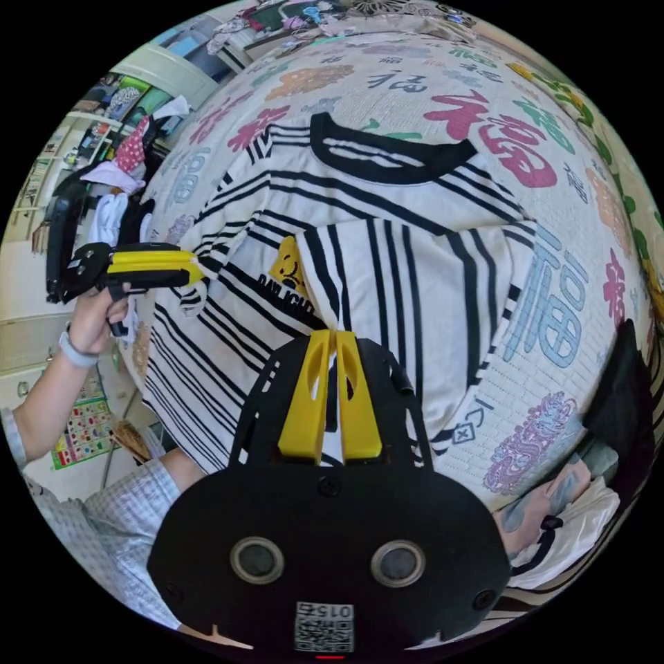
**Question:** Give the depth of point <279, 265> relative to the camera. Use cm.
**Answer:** 18.5 centimetres

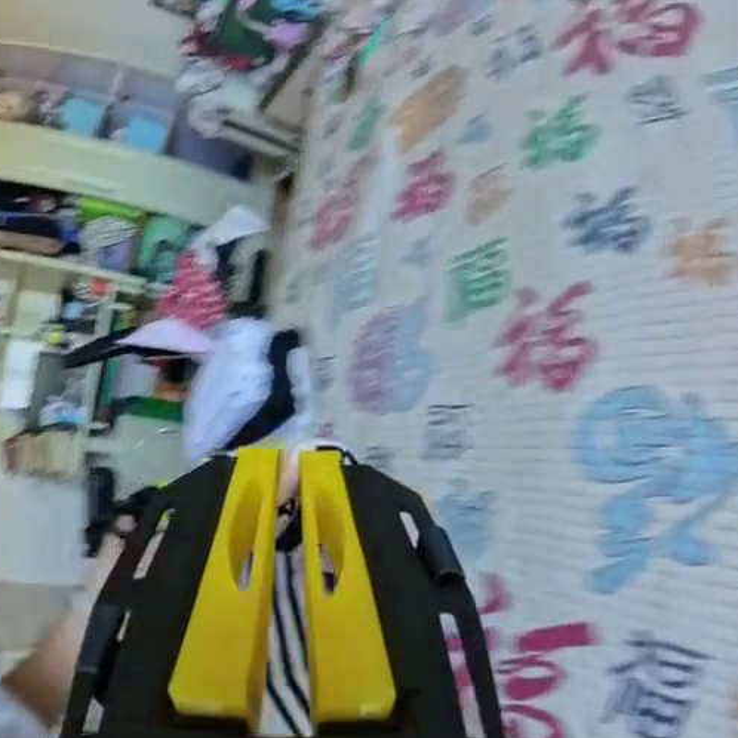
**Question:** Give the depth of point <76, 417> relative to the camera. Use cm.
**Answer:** 184.0 centimetres

